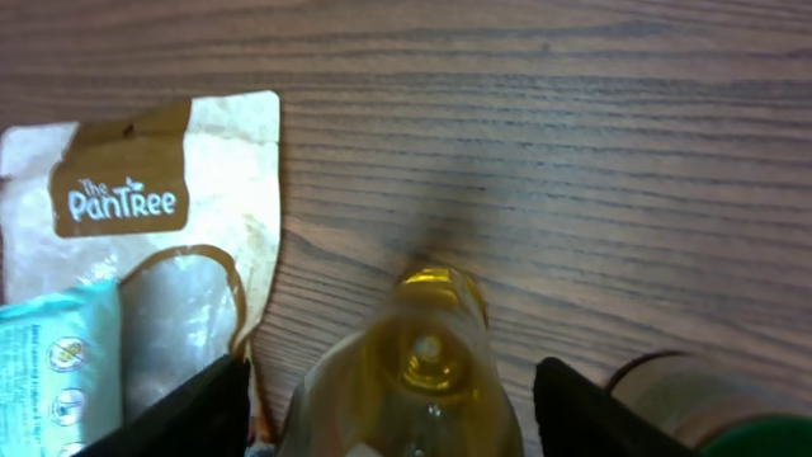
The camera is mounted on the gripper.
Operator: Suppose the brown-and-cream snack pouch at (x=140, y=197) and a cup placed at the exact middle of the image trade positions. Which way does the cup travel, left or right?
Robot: Left.
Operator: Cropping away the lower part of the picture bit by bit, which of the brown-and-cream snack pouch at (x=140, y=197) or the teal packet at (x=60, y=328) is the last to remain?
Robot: The brown-and-cream snack pouch.
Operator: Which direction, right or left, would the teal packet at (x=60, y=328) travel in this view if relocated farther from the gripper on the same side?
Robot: Left.
